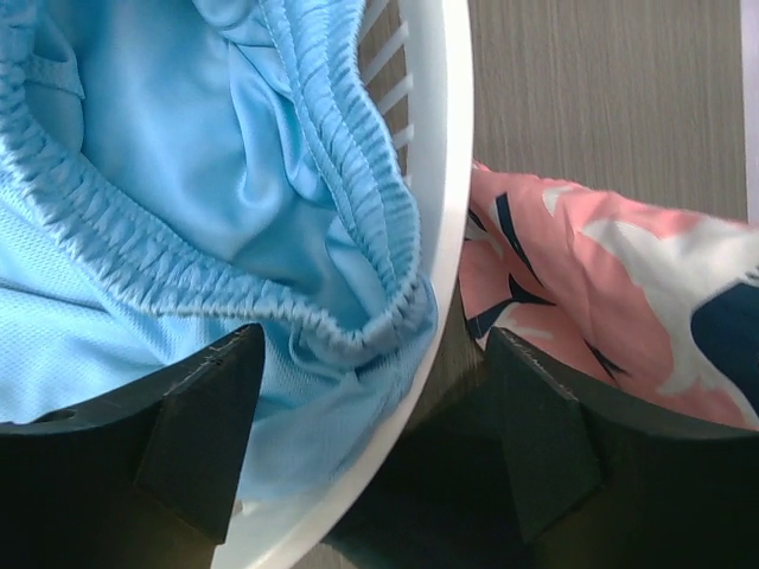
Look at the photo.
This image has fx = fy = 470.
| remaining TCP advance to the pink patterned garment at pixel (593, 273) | 44mm |
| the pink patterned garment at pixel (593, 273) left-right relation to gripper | right |
